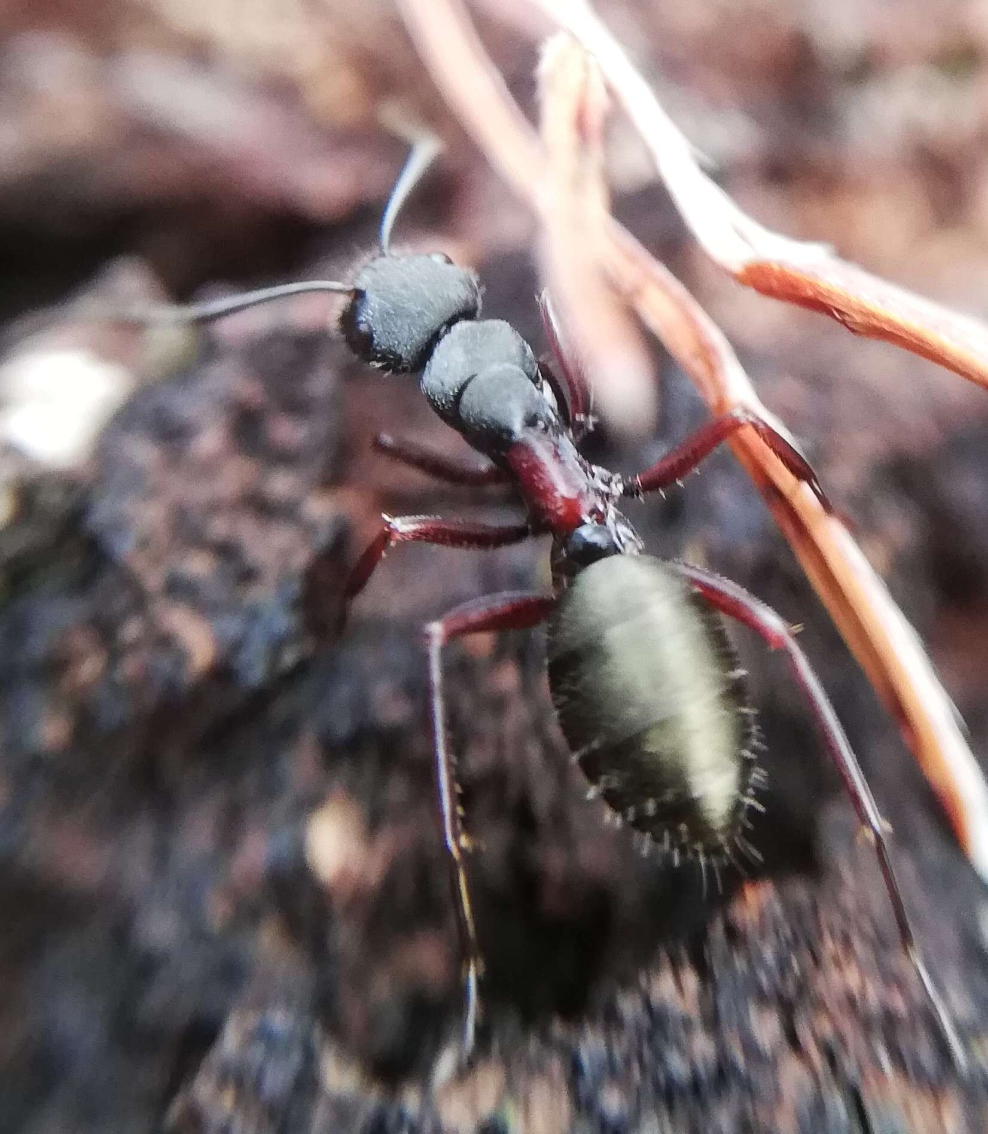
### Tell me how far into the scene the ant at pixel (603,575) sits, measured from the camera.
Approximately 19 millimeters

